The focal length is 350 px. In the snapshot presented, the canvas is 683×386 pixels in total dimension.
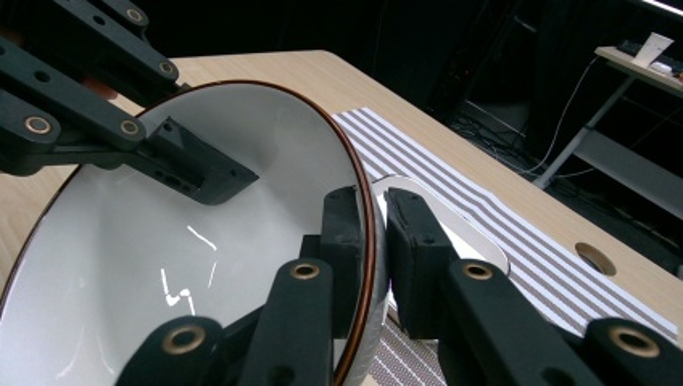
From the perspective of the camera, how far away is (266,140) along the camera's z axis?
115mm

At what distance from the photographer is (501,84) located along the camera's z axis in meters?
2.125

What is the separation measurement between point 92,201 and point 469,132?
230.4 cm

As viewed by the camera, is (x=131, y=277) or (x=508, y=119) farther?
(x=508, y=119)

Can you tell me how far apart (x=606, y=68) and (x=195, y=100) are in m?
2.038

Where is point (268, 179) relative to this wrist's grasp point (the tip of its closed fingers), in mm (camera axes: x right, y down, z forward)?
(-36, -12, 21)

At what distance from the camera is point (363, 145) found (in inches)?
17.63

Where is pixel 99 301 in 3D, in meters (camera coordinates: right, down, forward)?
(-0.083, 0.037, 0.119)

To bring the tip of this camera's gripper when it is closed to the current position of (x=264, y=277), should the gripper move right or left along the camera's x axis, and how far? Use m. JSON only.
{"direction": "left", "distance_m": 0.039}

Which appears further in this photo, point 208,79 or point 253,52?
point 253,52

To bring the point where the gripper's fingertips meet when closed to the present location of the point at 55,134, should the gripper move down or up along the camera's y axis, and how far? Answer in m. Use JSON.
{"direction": "up", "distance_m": 0.022}

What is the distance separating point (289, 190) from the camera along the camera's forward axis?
0.437 ft

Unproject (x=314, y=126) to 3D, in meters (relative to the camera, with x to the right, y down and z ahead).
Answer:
(-0.007, -0.018, 0.096)

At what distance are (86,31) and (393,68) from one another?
1.735m

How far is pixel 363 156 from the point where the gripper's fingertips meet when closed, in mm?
321

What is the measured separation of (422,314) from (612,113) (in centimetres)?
205.6

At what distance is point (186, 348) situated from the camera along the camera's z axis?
5.1cm

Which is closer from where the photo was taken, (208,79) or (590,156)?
(208,79)

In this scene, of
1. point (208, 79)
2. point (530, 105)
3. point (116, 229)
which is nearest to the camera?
point (116, 229)

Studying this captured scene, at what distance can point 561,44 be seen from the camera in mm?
1737

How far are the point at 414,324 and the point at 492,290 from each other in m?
0.020

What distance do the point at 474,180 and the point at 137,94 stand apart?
426 mm

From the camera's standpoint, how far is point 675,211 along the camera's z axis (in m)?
1.584

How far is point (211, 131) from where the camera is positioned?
0.379 feet

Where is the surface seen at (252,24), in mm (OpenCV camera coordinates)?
(-368, -697, 1447)

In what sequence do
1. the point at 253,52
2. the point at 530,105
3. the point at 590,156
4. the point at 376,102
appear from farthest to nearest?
the point at 530,105
the point at 590,156
the point at 253,52
the point at 376,102

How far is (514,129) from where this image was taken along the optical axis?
85.90 inches
